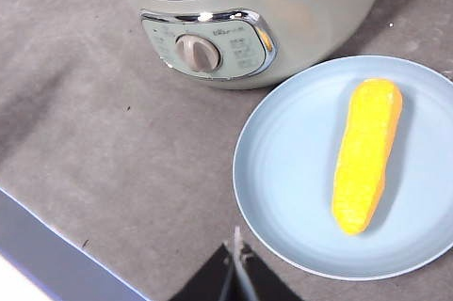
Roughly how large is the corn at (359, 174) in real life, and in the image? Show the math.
Physical size ~ 12.8 cm
Opposite edges: (347, 233), (381, 78)
Apparent size = sqrt((381 - 347)**2 + (233 - 78)**2) = 159 px
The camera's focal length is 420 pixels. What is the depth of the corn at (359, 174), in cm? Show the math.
Depth = focal length * physical size / apparent size = 420 * 12.8 / 159 = 33.8 cm
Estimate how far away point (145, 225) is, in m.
0.404
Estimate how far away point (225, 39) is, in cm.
34.2
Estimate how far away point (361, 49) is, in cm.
41.3
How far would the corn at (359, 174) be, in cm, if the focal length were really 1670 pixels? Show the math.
Depth = focal length * physical size / apparent size = 1670 * 12.8 / 159 = 134.4 cm
